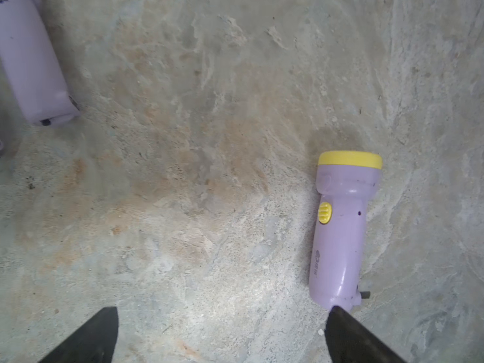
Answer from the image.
The horizontal offset in the image from the tool tip to the bumpy yellow button is 88 millimeters to the right.
In the gripper's forward direction, the gap from the tips to the bumpy yellow button measures 96 millimeters.
